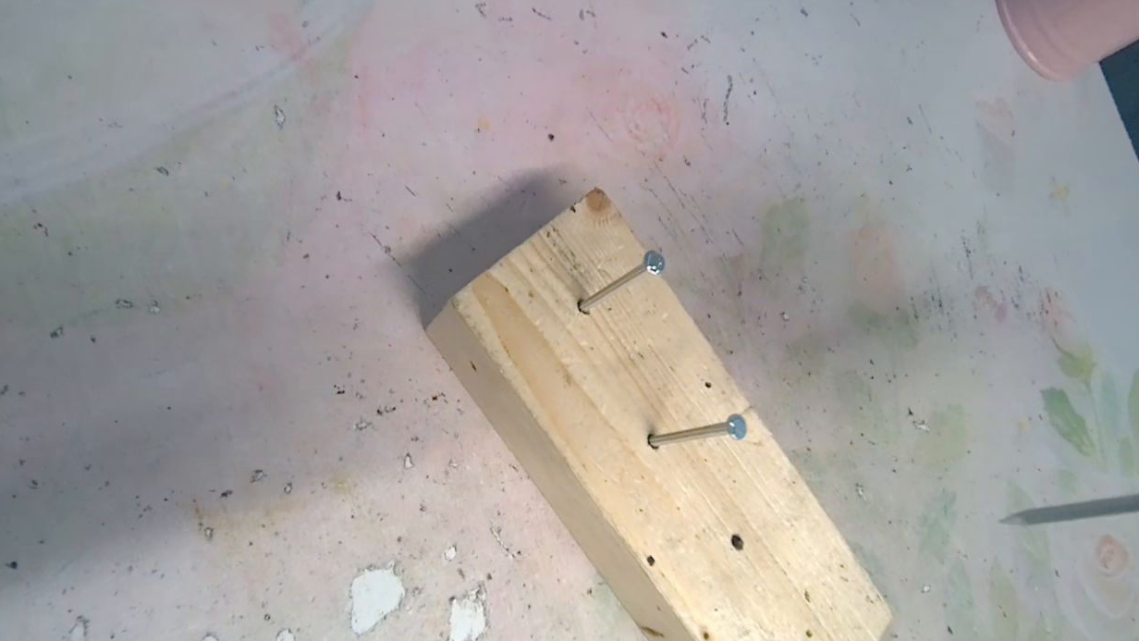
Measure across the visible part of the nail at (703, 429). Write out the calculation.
Real span ≈ 3.3 cm
Endpoints: (648, 435), (746, 426)
Span in pixels = √((746 − 648)² + (435 − 426)²) = 98 px
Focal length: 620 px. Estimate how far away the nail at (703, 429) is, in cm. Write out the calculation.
Depth = focal length × real span ÷ span in pixels = 620 × 3.3 ÷ 98 = 20.9 cm
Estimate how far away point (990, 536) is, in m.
0.339
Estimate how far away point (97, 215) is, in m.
0.211
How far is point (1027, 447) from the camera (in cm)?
36.5
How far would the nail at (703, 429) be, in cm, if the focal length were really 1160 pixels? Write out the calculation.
Depth = focal length × real span ÷ span in pixels = 1160 × 3.3 ÷ 98 = 39.1 cm
